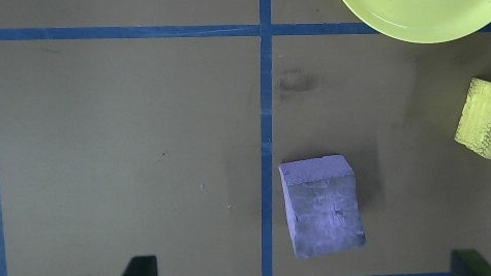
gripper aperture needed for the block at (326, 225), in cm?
5.7 centimetres
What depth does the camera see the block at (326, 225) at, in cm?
38.0 centimetres
